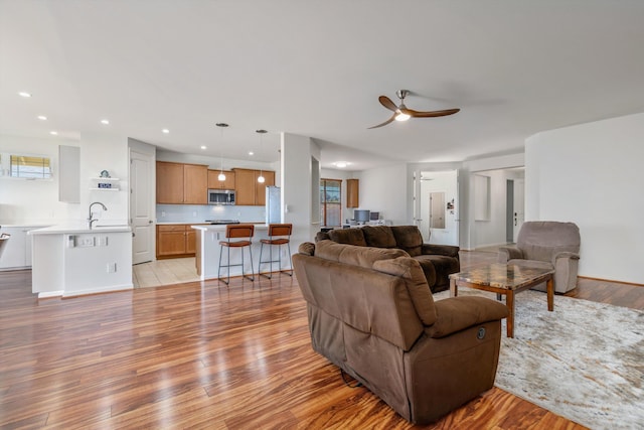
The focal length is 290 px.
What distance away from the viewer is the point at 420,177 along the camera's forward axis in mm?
8562

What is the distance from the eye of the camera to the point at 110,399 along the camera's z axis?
183 cm

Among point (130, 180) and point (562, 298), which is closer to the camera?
point (562, 298)

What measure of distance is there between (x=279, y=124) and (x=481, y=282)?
382 cm

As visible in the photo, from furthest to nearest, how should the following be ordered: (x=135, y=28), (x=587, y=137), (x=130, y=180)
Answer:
(x=130, y=180)
(x=587, y=137)
(x=135, y=28)

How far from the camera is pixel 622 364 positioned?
2197mm

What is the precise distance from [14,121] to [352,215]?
8685 mm

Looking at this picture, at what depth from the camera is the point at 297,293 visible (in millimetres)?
4184

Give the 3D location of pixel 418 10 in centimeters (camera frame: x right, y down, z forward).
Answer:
(71, -151, 215)

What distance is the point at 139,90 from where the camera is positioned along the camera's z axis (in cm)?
359

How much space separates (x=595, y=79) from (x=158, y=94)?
5.21 m

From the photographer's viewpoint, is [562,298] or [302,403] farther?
[562,298]

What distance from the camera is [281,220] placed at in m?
5.58

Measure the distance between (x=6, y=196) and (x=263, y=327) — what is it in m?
6.66

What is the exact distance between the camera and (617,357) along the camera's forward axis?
2.29m

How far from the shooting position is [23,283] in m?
4.72

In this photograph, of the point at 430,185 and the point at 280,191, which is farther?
the point at 430,185

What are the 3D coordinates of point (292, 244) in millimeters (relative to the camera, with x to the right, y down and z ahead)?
(-580, 570, 5672)

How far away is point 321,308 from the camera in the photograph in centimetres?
216

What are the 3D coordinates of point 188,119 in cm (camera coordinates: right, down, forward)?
(-217, -156, 473)

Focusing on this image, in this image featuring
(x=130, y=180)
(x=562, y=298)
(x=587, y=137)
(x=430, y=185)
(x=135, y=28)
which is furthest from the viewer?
(x=430, y=185)

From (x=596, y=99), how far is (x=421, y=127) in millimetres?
2289

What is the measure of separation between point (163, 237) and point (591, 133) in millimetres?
8811
